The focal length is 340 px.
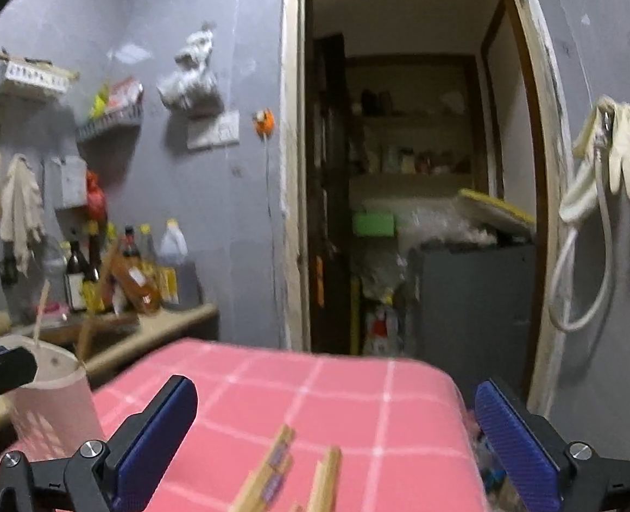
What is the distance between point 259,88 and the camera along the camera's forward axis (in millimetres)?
850

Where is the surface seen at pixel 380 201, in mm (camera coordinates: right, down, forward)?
(413, -349, 2087)

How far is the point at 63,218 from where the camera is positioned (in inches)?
35.16

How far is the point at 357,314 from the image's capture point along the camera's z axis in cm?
190.7

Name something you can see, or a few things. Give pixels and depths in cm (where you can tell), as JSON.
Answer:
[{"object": "tablecloth", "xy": [390, 452], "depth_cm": 28.3}, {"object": "utensil holder", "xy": [53, 397]}, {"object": "open doorway", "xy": [416, 163], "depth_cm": 199.2}]

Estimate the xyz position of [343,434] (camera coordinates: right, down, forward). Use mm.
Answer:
(29, 190, 319)

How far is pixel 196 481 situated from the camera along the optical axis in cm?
24.5

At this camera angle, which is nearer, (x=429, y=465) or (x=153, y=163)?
(x=429, y=465)

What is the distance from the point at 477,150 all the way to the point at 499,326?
1199 millimetres

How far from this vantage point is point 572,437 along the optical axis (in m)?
0.636

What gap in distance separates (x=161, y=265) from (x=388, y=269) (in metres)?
1.476

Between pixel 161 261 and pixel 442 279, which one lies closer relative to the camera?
pixel 161 261

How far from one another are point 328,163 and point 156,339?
3.758 feet

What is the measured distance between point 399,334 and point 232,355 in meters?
1.425

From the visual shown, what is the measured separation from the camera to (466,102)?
181.7cm

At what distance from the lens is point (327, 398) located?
1.284ft

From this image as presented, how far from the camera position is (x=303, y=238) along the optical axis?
890 mm

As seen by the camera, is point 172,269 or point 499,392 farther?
point 172,269
